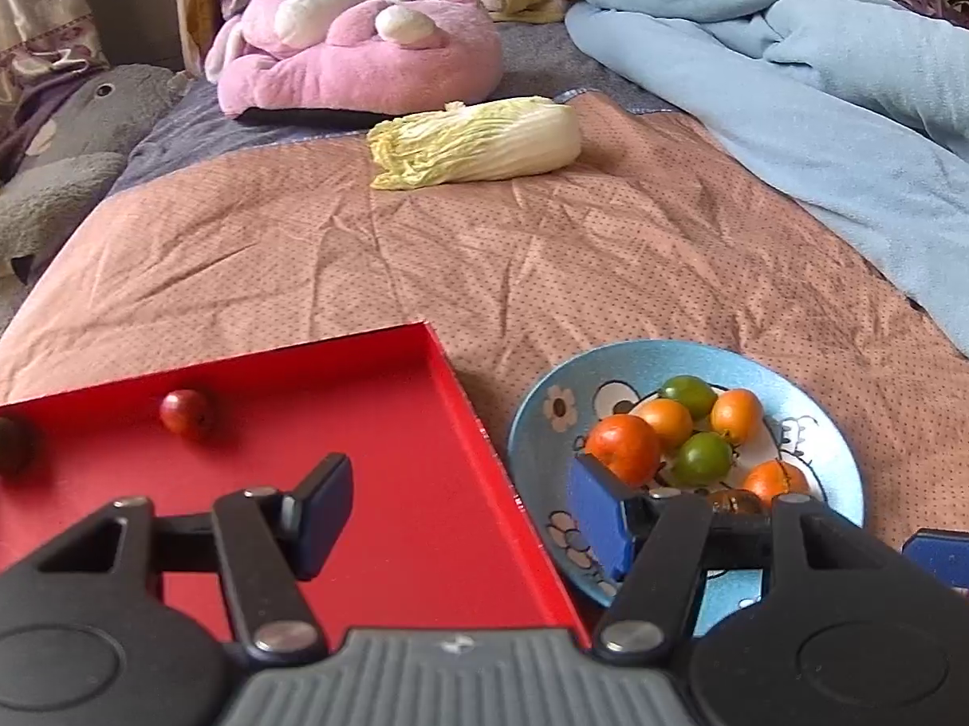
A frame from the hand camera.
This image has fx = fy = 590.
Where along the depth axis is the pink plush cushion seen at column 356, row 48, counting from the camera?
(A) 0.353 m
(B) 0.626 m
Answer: (B) 0.626 m
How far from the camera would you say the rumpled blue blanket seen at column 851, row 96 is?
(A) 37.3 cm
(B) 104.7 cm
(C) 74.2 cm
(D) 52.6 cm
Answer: (D) 52.6 cm
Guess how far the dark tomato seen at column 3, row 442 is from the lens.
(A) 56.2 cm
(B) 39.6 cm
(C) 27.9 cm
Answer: (C) 27.9 cm
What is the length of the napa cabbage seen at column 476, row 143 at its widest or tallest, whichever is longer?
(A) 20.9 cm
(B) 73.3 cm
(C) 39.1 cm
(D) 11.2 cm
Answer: (A) 20.9 cm
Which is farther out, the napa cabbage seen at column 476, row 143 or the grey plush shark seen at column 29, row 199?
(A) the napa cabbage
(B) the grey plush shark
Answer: (B) the grey plush shark
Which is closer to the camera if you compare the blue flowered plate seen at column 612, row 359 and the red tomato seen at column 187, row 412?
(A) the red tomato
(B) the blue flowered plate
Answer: (A) the red tomato
